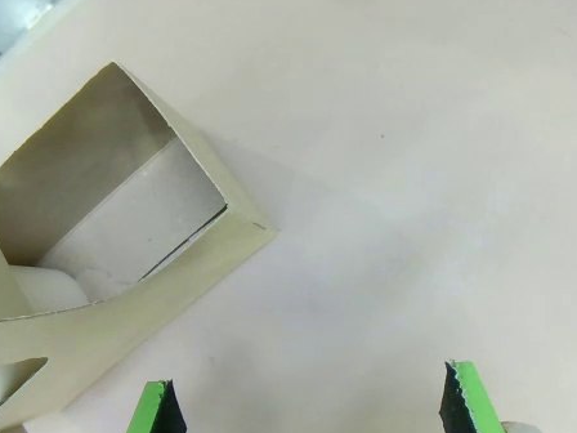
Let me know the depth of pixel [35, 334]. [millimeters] 134 millimeters from the camera.
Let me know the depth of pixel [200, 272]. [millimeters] 207 millimeters from the camera.
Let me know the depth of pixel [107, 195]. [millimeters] 267 millimeters from the camera.
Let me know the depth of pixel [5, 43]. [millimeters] 1456 millimeters from the camera.
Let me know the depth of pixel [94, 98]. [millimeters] 185 millimeters from the camera.
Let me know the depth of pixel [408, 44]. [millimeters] 253 millimeters from the camera.
